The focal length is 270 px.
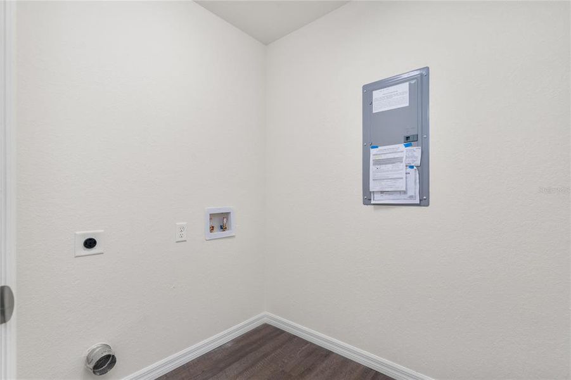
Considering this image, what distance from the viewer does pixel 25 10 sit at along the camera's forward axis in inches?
47.5

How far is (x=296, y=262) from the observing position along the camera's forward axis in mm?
2107

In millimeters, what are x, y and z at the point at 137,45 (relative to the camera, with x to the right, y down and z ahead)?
(-856, -832, 1561)

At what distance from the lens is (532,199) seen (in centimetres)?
125

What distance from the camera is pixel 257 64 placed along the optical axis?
7.48 ft

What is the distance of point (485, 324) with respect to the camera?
1.35m

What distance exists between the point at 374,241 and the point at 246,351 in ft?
3.81

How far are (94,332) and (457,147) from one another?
6.98 feet

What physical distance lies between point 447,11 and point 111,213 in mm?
2127

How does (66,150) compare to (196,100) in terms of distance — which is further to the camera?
(196,100)

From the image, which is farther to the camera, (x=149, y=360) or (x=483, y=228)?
(x=149, y=360)

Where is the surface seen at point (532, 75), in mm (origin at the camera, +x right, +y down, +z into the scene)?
(1142, -530, 1252)

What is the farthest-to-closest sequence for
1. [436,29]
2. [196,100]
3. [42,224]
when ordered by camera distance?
[196,100], [436,29], [42,224]

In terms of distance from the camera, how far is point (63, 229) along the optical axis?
1.30 metres

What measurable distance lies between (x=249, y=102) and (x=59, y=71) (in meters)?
1.21

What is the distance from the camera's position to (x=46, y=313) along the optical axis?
4.13ft

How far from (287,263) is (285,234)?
0.24 m

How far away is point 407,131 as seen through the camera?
159cm

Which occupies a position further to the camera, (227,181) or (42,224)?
(227,181)

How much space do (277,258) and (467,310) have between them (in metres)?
1.32

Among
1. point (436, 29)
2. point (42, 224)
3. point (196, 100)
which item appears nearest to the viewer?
point (42, 224)

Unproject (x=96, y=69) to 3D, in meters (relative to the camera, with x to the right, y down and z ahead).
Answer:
(-0.99, -0.63, 1.41)

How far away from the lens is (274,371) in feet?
5.48
